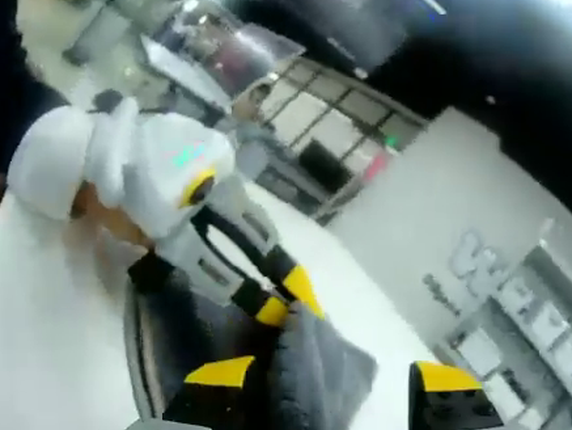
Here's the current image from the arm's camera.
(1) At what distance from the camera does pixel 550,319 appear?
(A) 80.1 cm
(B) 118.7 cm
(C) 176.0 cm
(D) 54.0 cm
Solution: (B)
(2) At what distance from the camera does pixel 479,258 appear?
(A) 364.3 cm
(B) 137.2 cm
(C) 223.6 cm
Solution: (C)
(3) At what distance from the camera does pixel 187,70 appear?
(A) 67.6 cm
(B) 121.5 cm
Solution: (A)
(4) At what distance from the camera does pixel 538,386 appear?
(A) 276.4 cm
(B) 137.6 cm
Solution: (B)
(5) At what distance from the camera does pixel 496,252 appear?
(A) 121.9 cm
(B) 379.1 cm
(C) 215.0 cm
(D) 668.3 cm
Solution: (C)
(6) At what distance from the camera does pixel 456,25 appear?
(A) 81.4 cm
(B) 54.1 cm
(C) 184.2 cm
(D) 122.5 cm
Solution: (C)
